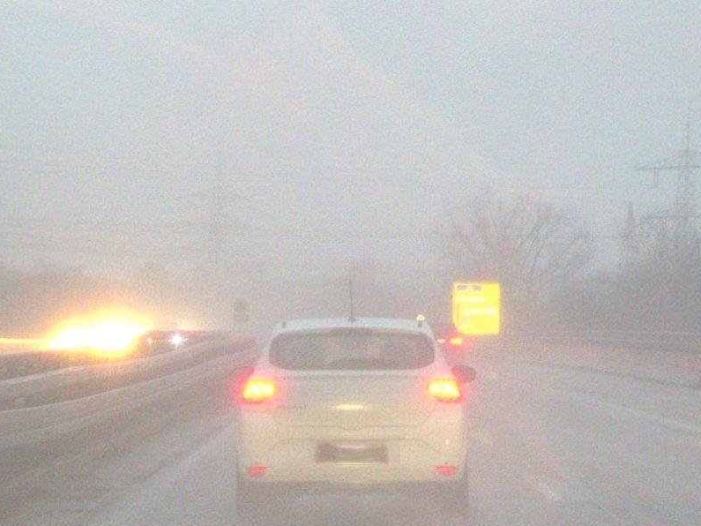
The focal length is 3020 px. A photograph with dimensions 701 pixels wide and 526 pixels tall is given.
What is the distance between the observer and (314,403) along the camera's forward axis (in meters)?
21.0

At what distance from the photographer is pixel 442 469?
68.8 ft

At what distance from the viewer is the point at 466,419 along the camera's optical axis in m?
21.0

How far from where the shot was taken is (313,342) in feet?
69.1

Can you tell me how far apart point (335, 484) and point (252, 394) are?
2.80 feet

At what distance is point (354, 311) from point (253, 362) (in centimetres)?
79

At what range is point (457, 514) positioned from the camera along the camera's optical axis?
20.9 meters

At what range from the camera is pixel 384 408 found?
21.0 meters

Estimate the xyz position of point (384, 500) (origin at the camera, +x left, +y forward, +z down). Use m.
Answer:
(-0.23, 20.92, 1.63)

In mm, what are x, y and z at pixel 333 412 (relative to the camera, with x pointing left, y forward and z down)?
(118, 20970, 1032)

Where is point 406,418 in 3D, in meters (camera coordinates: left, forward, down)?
(-0.38, 20.93, 1.07)

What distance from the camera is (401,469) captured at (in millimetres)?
20945

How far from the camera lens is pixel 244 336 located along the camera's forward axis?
21.1 m

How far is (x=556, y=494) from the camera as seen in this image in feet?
68.8

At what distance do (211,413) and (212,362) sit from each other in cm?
37
